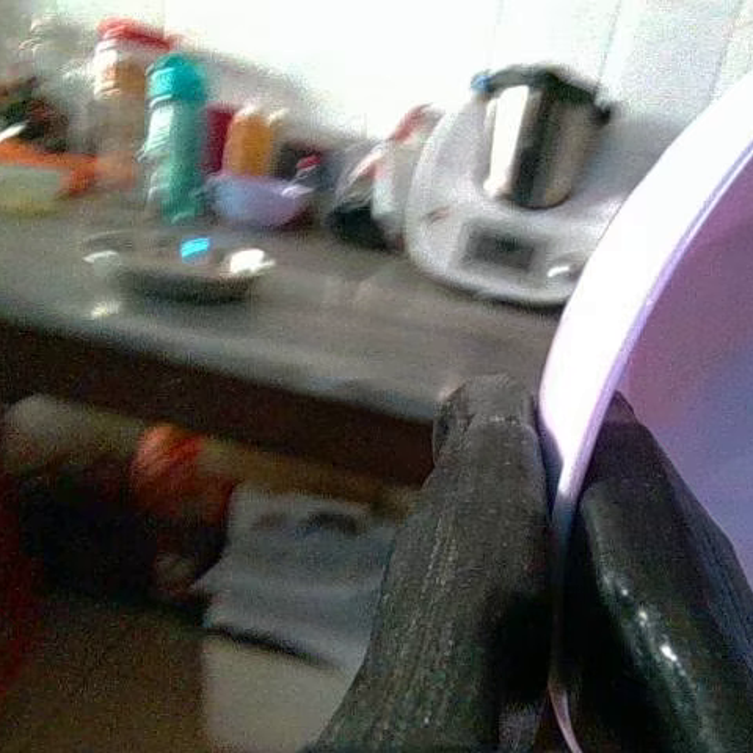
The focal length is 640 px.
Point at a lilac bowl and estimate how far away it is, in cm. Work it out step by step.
Pixel: (245, 200)
Endpoints: (211, 197), (306, 207)
Size in pixels = sqrt((306 - 211)^2 + (207 - 197)^2) = 96 px
Real size: about 13.7 cm
Distance from the camera = focal length * real size / size in pixels = 640 * 13.7 / 96 = 91.3 cm
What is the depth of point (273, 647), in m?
0.862
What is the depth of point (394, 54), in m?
1.058
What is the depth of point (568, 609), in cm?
6.6
